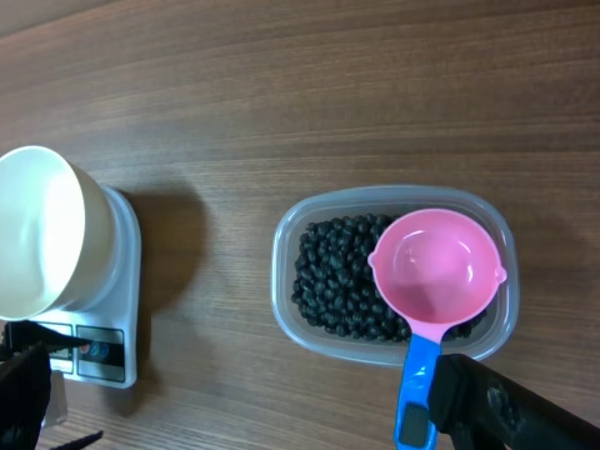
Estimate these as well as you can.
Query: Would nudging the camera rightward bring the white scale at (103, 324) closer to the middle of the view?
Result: no
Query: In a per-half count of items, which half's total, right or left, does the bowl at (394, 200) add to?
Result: right
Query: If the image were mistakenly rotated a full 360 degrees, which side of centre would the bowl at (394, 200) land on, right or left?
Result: right
